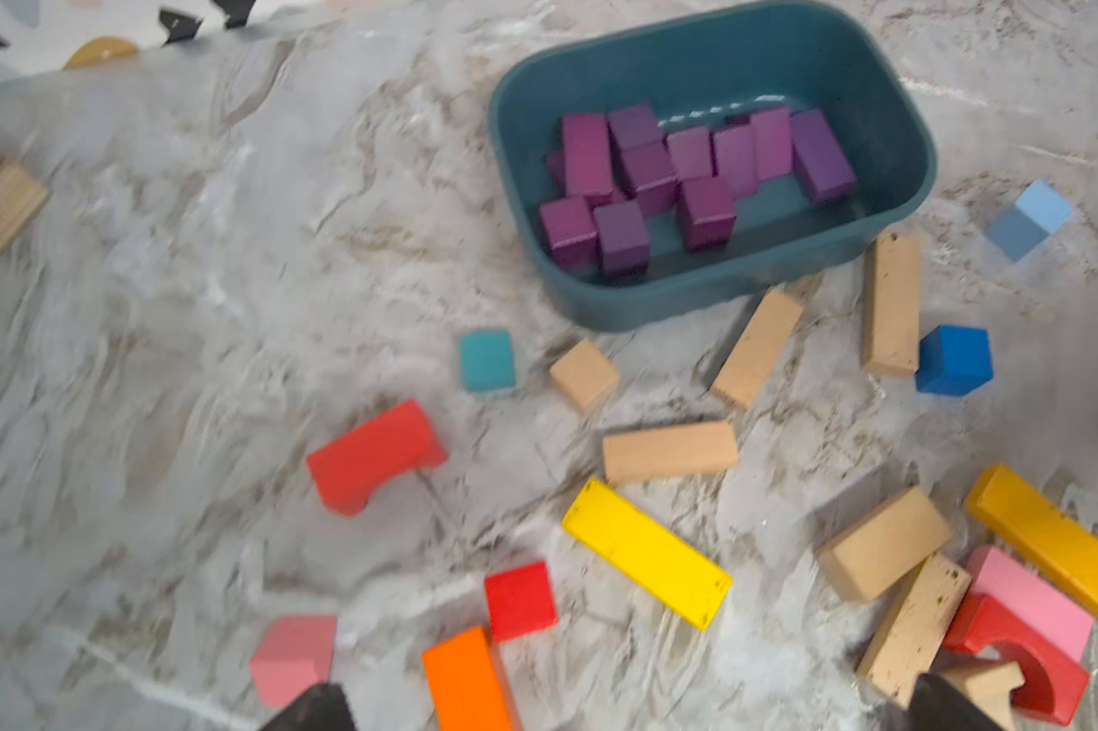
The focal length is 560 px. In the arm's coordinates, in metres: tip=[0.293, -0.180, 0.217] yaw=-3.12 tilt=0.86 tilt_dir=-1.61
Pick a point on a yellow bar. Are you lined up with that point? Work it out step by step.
Yellow bar: pixel (663, 564)
Going straight down, the gripper lands at: (602, 656)
Offset right in the image ≈ 0.030 m
Offset up in the image ≈ 0.040 m
Image right, in the arm's axes = (cos(yaw), sin(yaw)) = (cos(-3.12), sin(-3.12)) = (-1.000, -0.022)
Image up, in the arm's axes = (-sin(yaw), cos(yaw)) = (0.022, -1.000)
Move = offset right × image right + offset up × image up = 0.030 × (-1.000, -0.022) + 0.040 × (0.022, -1.000) = (-0.029, -0.041) m
Target = tip + move = (0.293, -0.180) + (-0.029, -0.041) = (0.264, -0.221) m
Length of the move = √((-0.029)² + (-0.041)²) = 0.050 m
Lined up (within 0.02 m)? 0.050 ≥ 0.02, so no
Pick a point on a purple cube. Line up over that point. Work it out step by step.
Purple cube: pixel (822, 166)
Going straight down, the gripper lands at: (602, 656)
Offset right in the image ≈ 0.142 m
Offset up in the image ≈ 0.282 m
Image right, in the arm's axes = (cos(yaw), sin(yaw)) = (cos(-3.12), sin(-3.12)) = (-1.000, -0.022)
Image up, in the arm's axes = (-sin(yaw), cos(yaw)) = (0.022, -1.000)
Move = offset right × image right + offset up × image up = 0.142 × (-1.000, -0.022) + 0.282 × (0.022, -1.000) = (-0.136, -0.285) m
Target = tip + move = (0.293, -0.180) + (-0.136, -0.285) = (0.157, -0.465) m
Length of the move = √((-0.136)² + (-0.285)²) = 0.316 m
Lined up already (within 0.02 m)? 0.316 ≥ 0.02, so no
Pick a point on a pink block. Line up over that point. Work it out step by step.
Pink block: pixel (1003, 581)
Going straight down, the gripper lands at: (602, 656)
Offset right in the image ≈ 0.210 m
Offset up in the image ≈ 0.033 m
Image right, in the arm's axes = (cos(yaw), sin(yaw)) = (cos(-3.12), sin(-3.12)) = (-1.000, -0.022)
Image up, in the arm's axes = (-sin(yaw), cos(yaw)) = (0.022, -1.000)
Move = offset right × image right + offset up × image up = 0.210 × (-1.000, -0.022) + 0.033 × (0.022, -1.000) = (-0.209, -0.038) m
Target = tip + move = (0.293, -0.180) + (-0.209, -0.038) = (0.084, -0.218) m
Length of the move = √((-0.209)² + (-0.038)²) = 0.212 m
Lined up already (within 0.02 m)? 0.212 ≥ 0.02, so no
